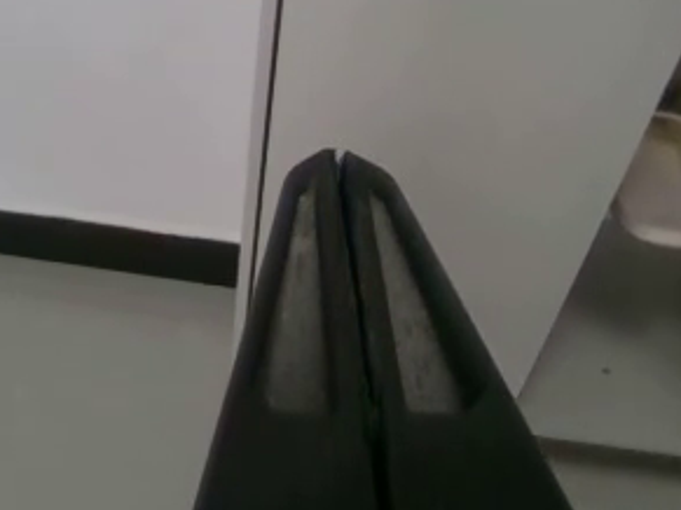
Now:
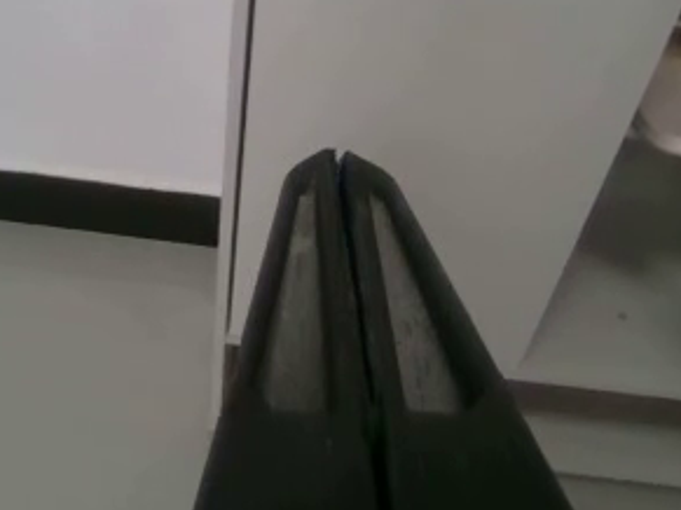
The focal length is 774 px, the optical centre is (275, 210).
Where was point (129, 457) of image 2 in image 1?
[150, 490]
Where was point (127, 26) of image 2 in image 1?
[154, 92]
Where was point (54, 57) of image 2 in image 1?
[86, 116]
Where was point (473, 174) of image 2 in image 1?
[464, 258]
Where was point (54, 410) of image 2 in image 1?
[82, 444]
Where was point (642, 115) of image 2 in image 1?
[619, 203]
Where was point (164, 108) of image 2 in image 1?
[187, 164]
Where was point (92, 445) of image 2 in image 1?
[116, 478]
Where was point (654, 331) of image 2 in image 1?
[634, 386]
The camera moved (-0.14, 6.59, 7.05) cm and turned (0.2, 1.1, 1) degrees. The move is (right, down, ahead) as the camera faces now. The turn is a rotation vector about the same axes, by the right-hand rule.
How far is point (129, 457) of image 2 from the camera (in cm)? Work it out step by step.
Same point in image 1: (150, 490)
Lens distortion: small
With the camera's turn undone = (150, 490) rotated by (-0.2, -1.1, -1) degrees = (139, 496)
Disparity in y = 496 - 457 = 39 px
Pixels from centre = 496 - 210 = 286 px
Depth = (focal length * move down - pixels from centre * move ahead) / disparity = (774 * 6.59 - 286 * 7.05) / 39 = (5100.66 - 2016.3) / 39 = 3084.36 / 39 = 79.1 cm
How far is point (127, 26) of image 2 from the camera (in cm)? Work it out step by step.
Same point in image 1: (154, 92)
Lens distortion: small
With the camera's turn undone = (154, 92) rotated by (-0.2, -1.1, -1) degrees = (137, 97)
Disparity in y = 97 - 26 = 71 px
Pixels from centre = 97 - 210 = -113 px
Depth = (focal length * move down - pixels from centre * move ahead) / disparity = (774 * 6.59 - (-113) * 7.05) / 71 = (5100.66 - (-796.65)) / 71 = 5897.31 / 71 = 83.1 cm
